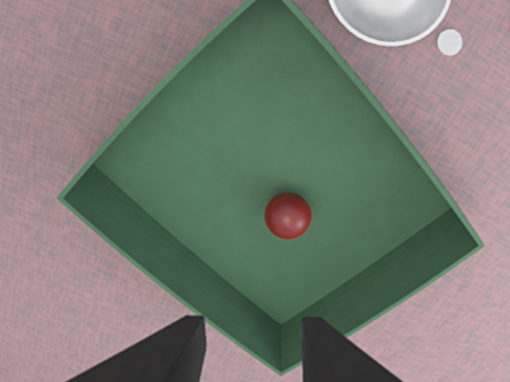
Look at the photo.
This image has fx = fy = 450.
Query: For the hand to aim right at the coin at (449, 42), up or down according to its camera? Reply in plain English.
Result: Go up to aim at the coin at (449, 42).
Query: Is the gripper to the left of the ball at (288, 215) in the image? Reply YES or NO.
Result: YES
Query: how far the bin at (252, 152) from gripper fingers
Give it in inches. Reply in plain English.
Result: 10.9 inches from the fingertips.
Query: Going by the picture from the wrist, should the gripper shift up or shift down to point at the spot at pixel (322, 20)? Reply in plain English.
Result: The answer is up.
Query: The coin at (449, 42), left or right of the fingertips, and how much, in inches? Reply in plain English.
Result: Maybe 5.8 inches to the right.
